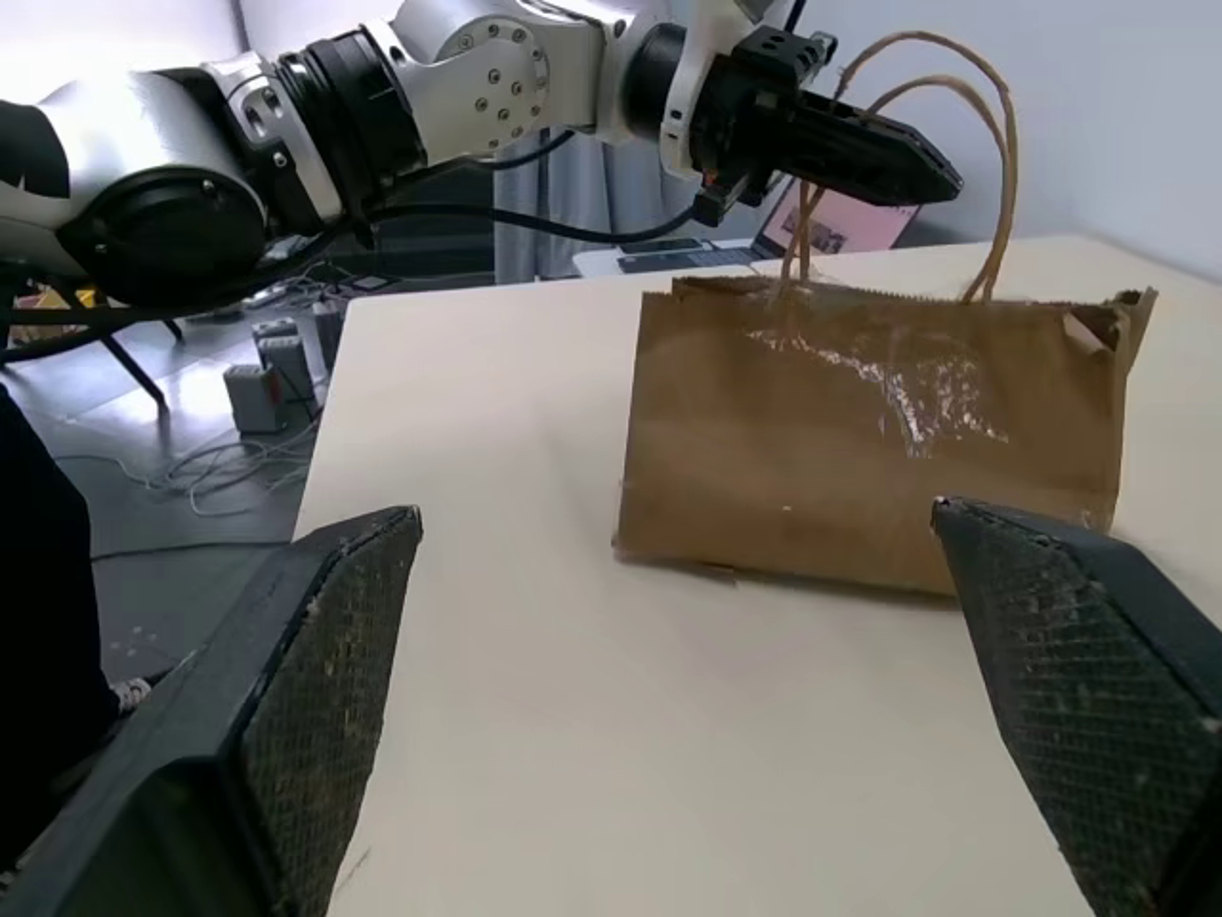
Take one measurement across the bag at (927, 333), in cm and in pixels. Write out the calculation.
Actual size ≈ 19.9 cm
Endpoints: (644, 301), (1135, 358)
Apparent size = √((1135 - 644)² + (358 - 301)²) = 494 px
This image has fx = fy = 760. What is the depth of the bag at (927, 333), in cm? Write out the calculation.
Depth = focal length × actual size / apparent size = 760 × 19.9 / 494 = 30.6 cm
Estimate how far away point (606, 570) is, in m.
0.36
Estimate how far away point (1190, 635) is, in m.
0.06
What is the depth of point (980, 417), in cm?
31.6
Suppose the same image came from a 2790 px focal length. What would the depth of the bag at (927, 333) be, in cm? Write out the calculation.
Depth = focal length × actual size / apparent size = 2790 × 19.9 / 494 = 112.4 cm
